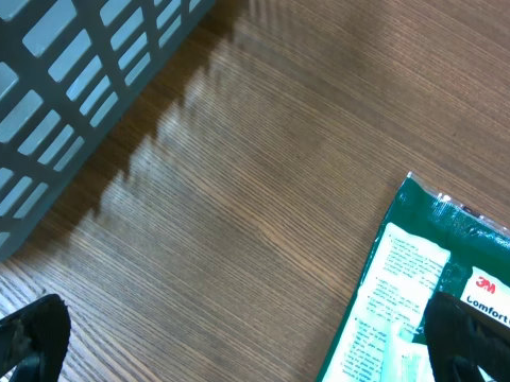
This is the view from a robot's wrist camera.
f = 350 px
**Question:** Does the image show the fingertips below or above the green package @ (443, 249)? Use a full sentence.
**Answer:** The fingertips appear below the green package @ (443, 249) in the image.

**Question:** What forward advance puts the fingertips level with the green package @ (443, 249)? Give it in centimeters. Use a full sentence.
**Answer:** The fingertips would come level with the green package @ (443, 249) after a forward move of 14.7 cm.

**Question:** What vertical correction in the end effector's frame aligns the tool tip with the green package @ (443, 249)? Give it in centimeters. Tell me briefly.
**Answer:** The gripper should go 8.5 cm down.

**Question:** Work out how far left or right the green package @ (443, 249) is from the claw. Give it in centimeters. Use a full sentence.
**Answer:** The sideways correction needed to align the end effector with the green package @ (443, 249) is 15.0 cm right.

